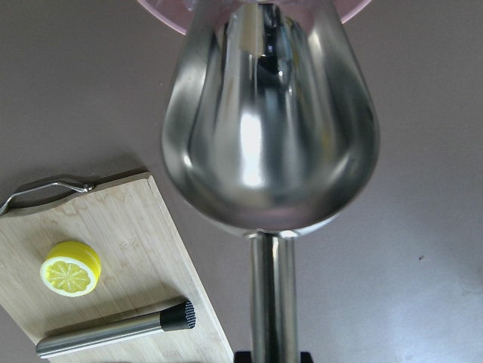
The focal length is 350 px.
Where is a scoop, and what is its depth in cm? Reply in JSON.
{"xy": [271, 122], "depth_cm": 11.8}
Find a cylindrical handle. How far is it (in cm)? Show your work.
Location: (271, 296)
Edge pixels: (251, 298), (295, 297)
Size in pixels = sqrt((295 - 251)**2 + (298 - 297)**2) = 44 px
Real size ~ 1.5 cm
Depth = focal length * real size / size in pixels = 350 * 1.5 / 44 = 11.9 cm
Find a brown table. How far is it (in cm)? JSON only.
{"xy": [423, 228], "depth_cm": 40.9}
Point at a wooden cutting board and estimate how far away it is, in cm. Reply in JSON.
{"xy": [136, 242], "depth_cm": 38.4}
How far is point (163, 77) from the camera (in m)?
0.322
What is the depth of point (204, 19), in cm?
13.0
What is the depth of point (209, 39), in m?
0.127
